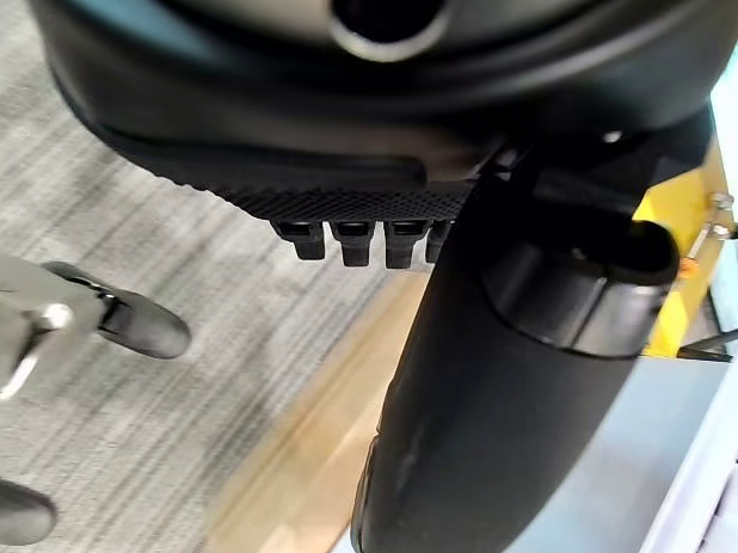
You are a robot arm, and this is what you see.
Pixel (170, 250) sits 54.4 cm from the camera.
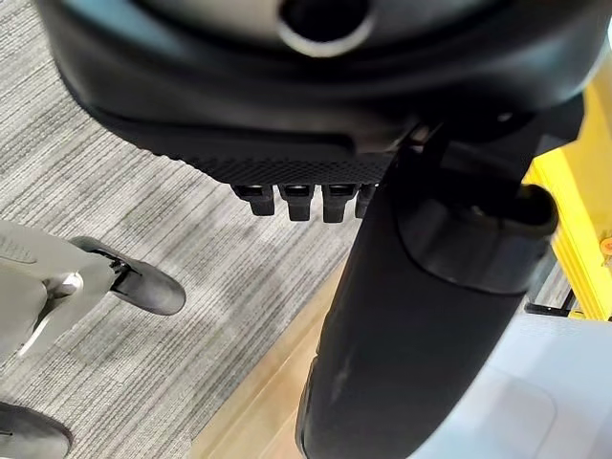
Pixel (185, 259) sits 54.3 cm from the camera.
